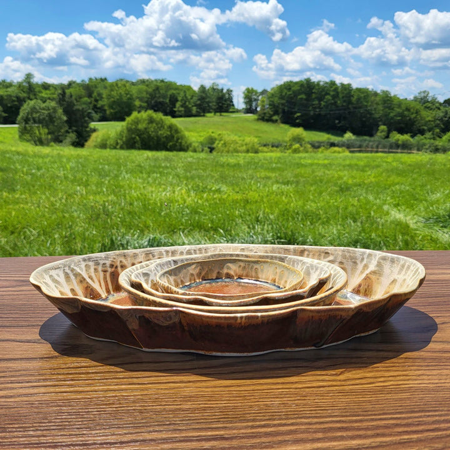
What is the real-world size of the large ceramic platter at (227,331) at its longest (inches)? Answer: 14.1 inches.
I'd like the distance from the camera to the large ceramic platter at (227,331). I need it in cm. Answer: 59.2 centimetres.
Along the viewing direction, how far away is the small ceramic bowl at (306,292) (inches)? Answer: 25.6 inches.
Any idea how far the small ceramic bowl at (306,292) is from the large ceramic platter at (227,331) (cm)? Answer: 10.1 centimetres.
